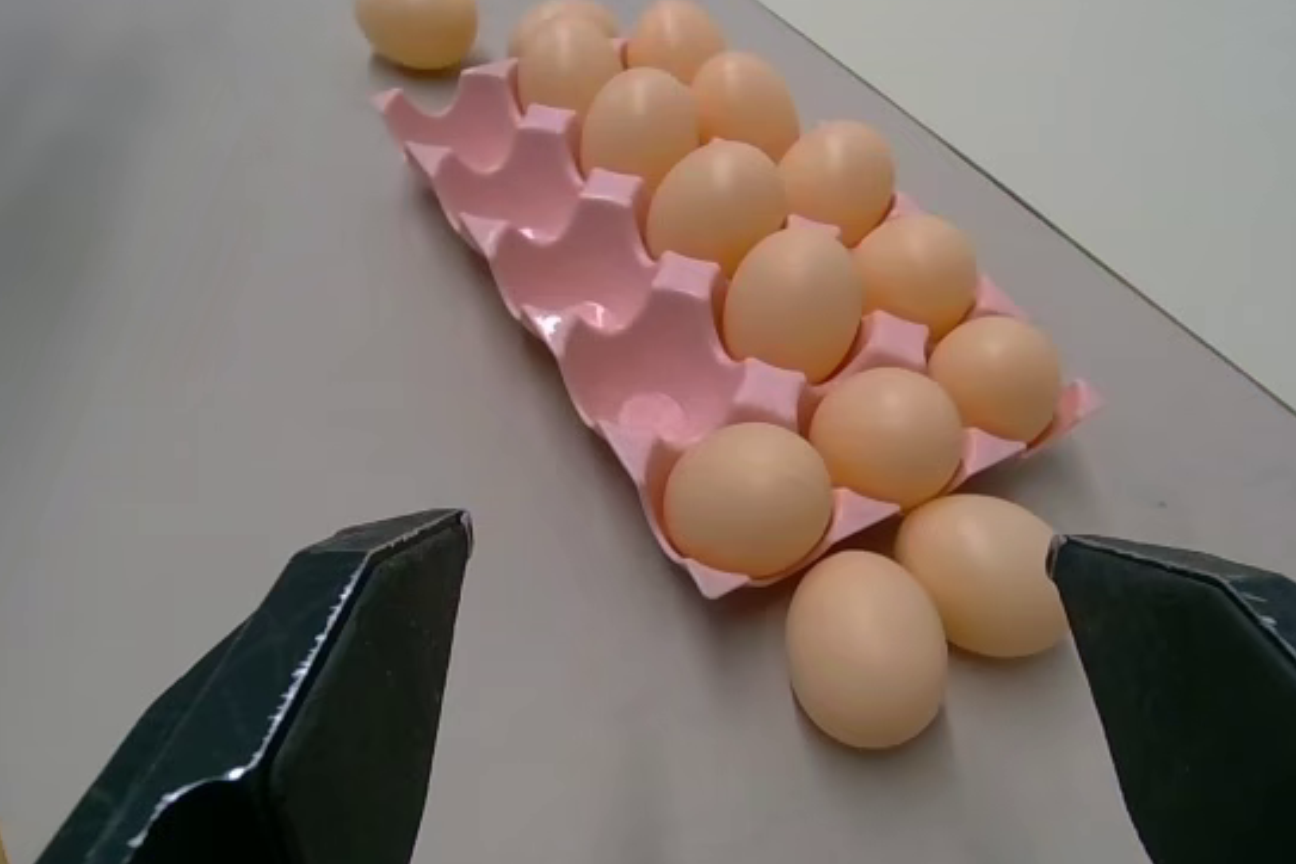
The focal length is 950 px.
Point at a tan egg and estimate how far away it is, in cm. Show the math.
Location: (865, 628)
Edge pixels: (866, 554), (866, 748)
Span in pixels = 748 − 554 = 194 px
Physical span ≈ 4.4 cm
Depth = focal length × physical span ÷ span in pixels = 950 × 4.4 ÷ 194 = 21.5 cm
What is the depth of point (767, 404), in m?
0.25
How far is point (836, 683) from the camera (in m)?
0.21
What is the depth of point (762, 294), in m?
0.26
